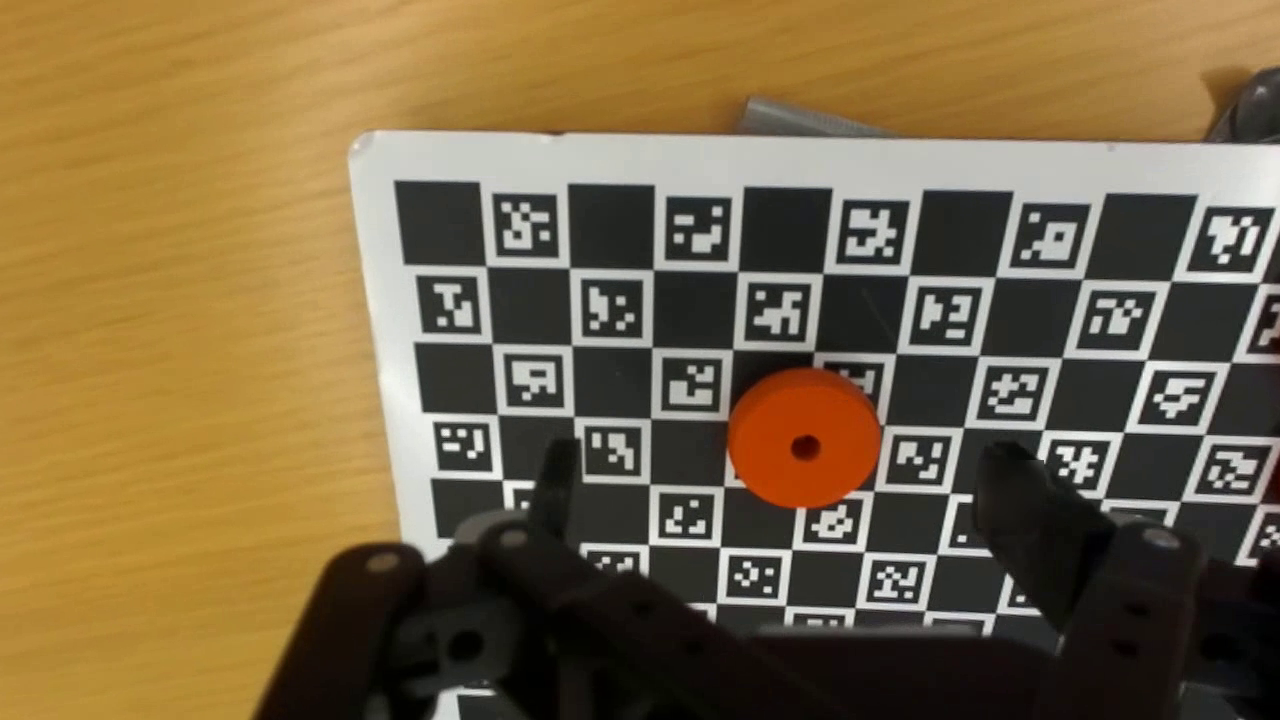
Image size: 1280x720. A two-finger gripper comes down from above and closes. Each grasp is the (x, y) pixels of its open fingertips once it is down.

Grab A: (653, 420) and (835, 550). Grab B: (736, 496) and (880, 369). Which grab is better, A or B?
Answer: B

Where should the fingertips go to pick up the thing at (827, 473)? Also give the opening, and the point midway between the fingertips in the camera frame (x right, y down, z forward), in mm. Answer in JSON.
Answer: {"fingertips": [[690, 462], [915, 397]], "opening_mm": 59, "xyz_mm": [40, 17, 187]}

